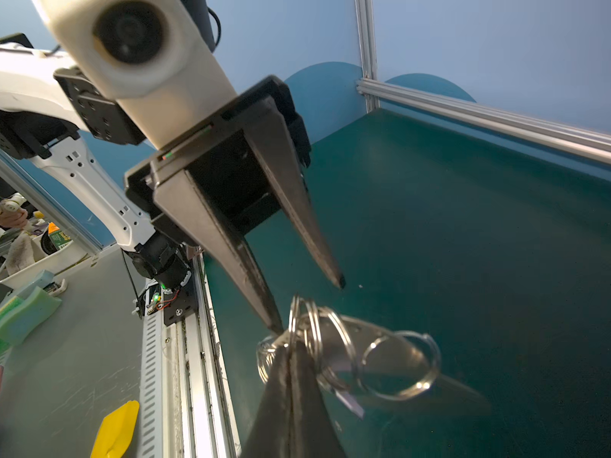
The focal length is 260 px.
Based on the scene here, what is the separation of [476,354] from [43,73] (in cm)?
57.5

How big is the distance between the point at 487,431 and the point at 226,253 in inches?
14.25

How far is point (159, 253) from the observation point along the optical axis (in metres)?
0.48

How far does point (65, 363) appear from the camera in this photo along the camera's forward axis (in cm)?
51.0

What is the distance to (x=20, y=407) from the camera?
1.544ft

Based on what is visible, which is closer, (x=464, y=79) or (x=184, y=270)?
(x=184, y=270)

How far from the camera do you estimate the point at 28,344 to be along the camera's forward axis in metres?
0.57

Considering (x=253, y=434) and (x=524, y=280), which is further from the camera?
(x=524, y=280)

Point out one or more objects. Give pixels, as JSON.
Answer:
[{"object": "split rings", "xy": [313, 329]}, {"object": "key", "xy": [349, 400]}]

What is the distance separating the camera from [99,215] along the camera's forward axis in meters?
0.40

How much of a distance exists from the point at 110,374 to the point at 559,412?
2.153ft

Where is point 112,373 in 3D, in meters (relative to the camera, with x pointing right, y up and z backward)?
(-0.361, -0.251, -0.469)

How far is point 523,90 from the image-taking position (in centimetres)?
53.0

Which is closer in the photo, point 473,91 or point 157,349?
point 157,349

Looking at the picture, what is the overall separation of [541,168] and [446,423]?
0.49m

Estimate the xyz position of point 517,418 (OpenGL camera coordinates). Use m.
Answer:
(0.228, -0.192, -0.315)

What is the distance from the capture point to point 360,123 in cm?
86.2

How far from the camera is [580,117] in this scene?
0.48 m
